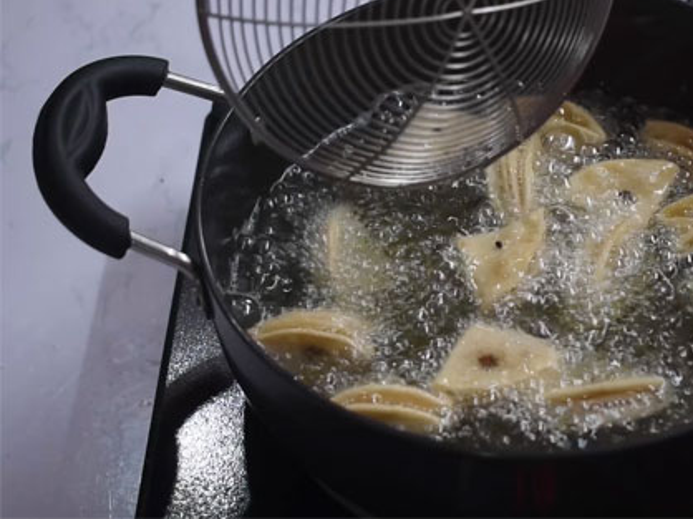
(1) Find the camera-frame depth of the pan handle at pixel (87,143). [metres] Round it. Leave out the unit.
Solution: 0.66
